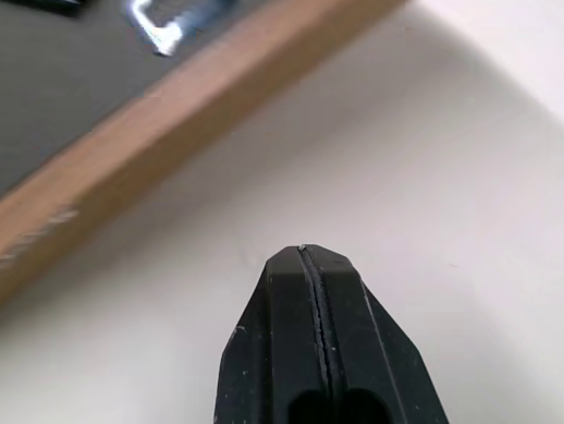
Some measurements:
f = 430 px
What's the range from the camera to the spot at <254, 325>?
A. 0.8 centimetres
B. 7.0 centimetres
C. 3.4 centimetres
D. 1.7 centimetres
B
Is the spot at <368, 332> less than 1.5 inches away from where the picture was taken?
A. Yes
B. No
B
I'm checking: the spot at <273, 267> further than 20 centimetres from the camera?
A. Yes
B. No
B
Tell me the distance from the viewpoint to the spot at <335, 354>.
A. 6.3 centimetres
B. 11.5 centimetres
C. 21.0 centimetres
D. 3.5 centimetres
A
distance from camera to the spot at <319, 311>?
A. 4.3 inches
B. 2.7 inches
B
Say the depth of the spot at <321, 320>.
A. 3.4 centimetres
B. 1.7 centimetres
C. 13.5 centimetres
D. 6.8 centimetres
D
